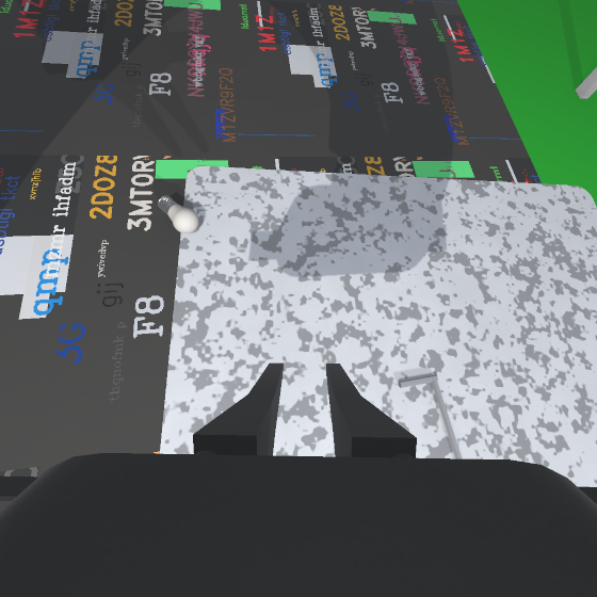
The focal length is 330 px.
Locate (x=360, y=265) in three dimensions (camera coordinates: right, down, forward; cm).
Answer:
(5.1, -2.6, 27.1)

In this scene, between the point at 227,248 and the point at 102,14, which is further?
the point at 102,14

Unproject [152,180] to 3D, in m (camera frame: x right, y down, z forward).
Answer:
(-0.121, -0.098, 0.277)

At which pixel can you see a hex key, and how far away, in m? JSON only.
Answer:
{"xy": [440, 404], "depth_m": 0.233}

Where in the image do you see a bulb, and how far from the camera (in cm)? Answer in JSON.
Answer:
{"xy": [179, 215], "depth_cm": 24.6}

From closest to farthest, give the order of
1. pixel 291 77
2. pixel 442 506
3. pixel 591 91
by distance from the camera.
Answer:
1. pixel 442 506
2. pixel 291 77
3. pixel 591 91

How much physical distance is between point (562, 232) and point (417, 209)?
0.14 m

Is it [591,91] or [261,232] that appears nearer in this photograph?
[261,232]

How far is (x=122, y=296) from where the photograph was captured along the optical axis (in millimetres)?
238

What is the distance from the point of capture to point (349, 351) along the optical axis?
0.24 m

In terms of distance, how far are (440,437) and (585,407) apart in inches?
4.73

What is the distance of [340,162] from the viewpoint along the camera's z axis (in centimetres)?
31.0

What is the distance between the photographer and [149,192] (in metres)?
0.27

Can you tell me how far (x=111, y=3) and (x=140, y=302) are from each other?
34.5cm

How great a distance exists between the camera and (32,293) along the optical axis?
0.23 metres

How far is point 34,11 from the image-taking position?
33.5 centimetres

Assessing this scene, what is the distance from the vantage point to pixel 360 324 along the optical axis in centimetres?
25.2

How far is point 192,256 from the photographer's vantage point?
0.26 meters

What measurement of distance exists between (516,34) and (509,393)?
239.3 cm
